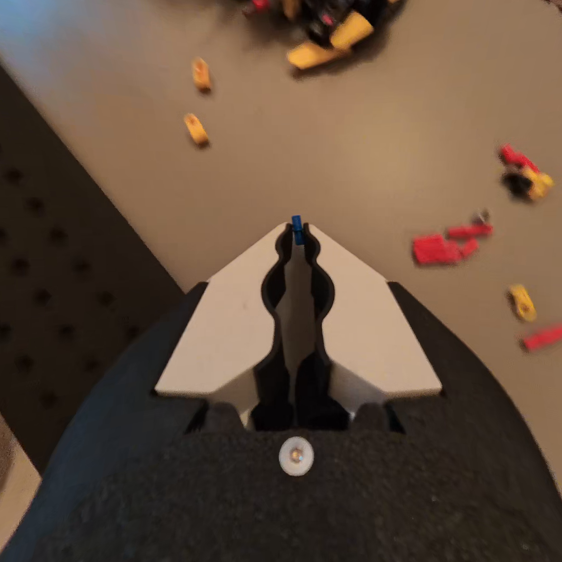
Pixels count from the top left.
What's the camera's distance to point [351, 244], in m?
about 0.161 m
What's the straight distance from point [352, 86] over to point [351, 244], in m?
about 0.100 m
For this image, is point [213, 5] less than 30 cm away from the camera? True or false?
true
